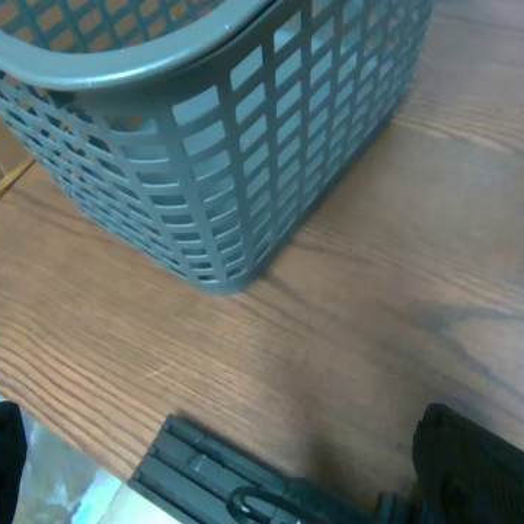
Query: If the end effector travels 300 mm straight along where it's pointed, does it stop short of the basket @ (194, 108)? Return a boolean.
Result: false
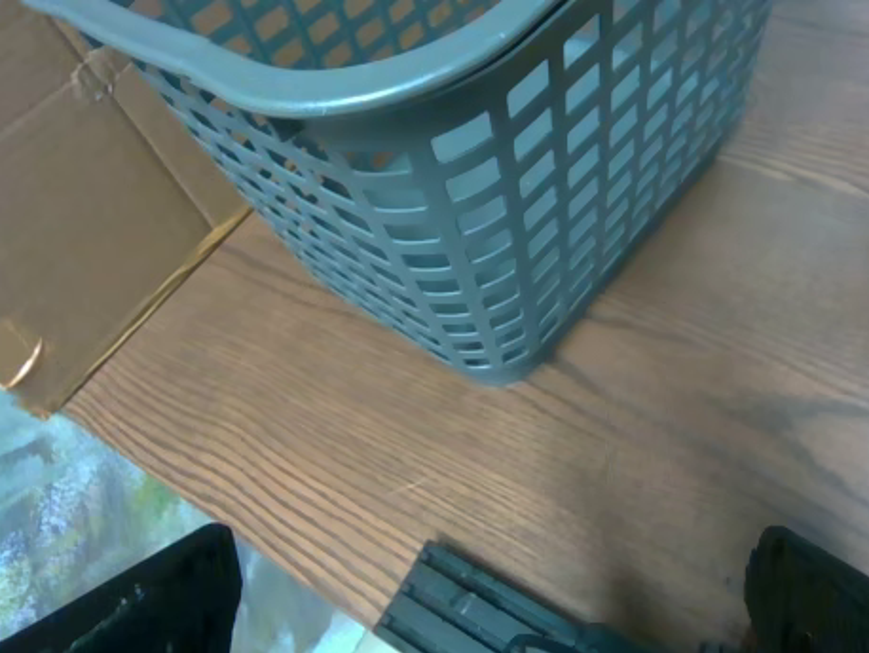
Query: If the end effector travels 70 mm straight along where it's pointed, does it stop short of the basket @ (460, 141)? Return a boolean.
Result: true
